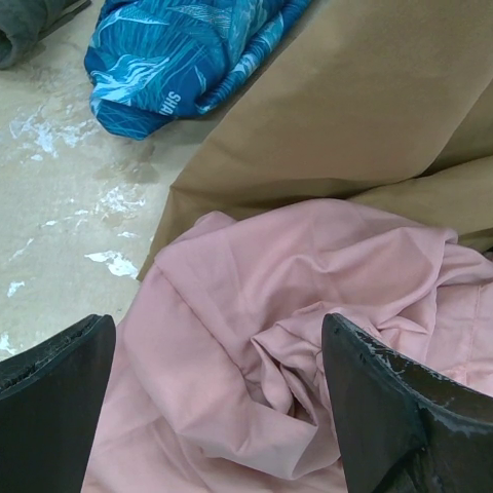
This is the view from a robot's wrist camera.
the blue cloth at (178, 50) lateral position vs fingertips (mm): left by 34
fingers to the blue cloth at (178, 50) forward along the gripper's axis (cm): 22
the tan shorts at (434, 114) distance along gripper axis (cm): 10
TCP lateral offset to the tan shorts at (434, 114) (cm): right by 10
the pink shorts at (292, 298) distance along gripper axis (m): 0.07
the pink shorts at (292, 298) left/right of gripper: right
